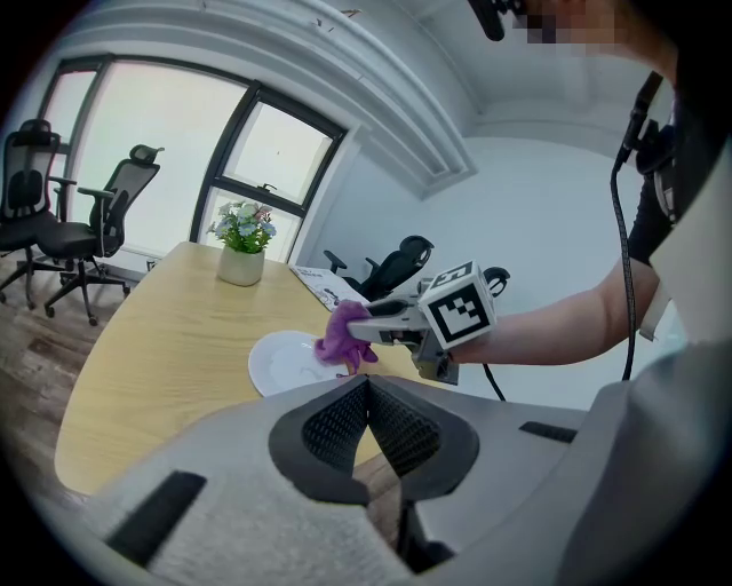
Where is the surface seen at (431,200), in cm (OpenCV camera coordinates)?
(71.4, -98.5, 171.3)

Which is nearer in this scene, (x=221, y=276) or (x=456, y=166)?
(x=221, y=276)

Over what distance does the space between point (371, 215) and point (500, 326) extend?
64.07 inches

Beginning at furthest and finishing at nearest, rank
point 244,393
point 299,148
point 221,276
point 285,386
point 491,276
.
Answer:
point 299,148 > point 491,276 > point 221,276 > point 285,386 > point 244,393

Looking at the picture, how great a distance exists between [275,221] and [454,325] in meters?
1.788

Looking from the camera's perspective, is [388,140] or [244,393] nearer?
[244,393]

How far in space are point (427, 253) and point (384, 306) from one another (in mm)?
1050

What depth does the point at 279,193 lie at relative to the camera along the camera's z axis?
4.540 feet

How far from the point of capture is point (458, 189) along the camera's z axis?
148.2 centimetres

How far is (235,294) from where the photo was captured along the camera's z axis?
1.043ft

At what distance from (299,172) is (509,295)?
2035 millimetres

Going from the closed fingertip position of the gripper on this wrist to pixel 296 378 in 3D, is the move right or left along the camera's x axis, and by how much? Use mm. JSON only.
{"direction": "left", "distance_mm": 108}

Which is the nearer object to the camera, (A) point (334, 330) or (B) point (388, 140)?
(A) point (334, 330)

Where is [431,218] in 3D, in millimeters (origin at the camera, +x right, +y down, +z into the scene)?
(684, -763, 1681)

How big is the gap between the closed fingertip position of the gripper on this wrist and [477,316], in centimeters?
11.9

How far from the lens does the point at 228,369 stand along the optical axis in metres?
0.183

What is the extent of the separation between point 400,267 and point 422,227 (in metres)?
0.876

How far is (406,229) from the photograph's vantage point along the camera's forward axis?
190.4cm

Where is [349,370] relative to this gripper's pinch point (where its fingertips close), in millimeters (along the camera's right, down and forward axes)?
(-38, 89, 181)

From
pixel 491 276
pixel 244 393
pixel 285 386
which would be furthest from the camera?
pixel 491 276

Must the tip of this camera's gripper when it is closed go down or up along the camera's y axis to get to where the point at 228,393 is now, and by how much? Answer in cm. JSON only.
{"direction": "down", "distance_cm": 7.0}

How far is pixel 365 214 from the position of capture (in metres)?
1.576

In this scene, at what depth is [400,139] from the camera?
4.355ft

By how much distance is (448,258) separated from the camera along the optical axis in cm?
147.3

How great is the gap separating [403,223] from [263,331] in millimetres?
1866

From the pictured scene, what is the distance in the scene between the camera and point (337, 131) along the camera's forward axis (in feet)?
4.100

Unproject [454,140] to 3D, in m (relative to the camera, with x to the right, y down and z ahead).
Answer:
(0.721, -1.234, 1.062)
